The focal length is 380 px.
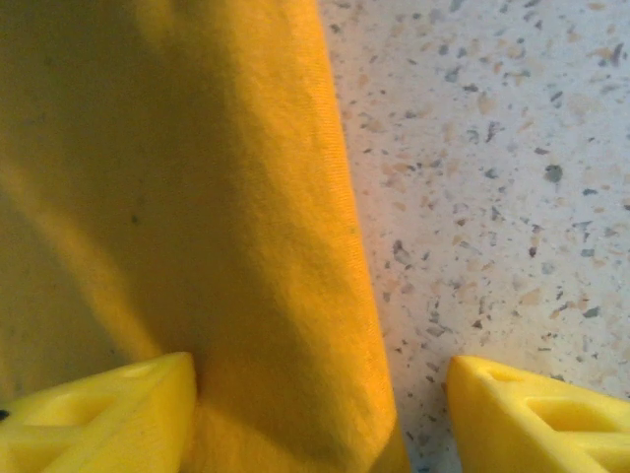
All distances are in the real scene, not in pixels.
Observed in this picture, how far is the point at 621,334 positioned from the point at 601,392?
0.044ft

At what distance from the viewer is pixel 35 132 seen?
116mm

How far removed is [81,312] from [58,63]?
0.242ft

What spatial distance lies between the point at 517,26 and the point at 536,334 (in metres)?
0.066

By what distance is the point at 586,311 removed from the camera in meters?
0.080

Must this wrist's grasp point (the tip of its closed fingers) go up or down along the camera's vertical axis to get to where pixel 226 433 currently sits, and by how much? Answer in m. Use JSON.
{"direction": "down", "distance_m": 0.020}

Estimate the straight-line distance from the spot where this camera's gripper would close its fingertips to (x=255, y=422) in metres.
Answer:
0.025

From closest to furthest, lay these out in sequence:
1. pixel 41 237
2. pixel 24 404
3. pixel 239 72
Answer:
pixel 24 404 < pixel 239 72 < pixel 41 237

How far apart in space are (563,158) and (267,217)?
0.065 m

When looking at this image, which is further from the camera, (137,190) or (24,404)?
(137,190)

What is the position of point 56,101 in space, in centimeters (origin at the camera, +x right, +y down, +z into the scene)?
(-7.7, -4.0, 11.3)

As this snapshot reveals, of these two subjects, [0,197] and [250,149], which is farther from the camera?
[0,197]

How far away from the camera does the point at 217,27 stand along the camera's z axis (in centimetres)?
9.1

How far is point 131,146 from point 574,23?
4.26 inches

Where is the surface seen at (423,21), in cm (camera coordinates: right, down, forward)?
(2.4, -4.7, 8.4)

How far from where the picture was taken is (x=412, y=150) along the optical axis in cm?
8.8

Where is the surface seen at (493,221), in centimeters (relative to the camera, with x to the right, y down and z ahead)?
(3.9, -0.3, 8.4)

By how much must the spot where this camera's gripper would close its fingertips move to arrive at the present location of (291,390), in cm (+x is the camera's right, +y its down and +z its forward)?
(-0.7, 0.4, 0.2)

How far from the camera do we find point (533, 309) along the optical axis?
8.3 cm

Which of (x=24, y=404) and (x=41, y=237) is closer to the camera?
(x=24, y=404)

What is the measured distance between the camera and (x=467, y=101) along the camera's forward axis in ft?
0.271

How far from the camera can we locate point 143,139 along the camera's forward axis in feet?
0.342

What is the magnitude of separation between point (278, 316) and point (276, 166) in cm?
3.6

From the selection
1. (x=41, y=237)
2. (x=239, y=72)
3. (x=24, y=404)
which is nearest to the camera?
(x=24, y=404)

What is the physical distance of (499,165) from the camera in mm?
82

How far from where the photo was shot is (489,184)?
0.273 feet

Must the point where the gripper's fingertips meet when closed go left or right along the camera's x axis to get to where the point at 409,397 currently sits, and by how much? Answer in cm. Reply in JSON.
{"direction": "right", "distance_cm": 2.2}
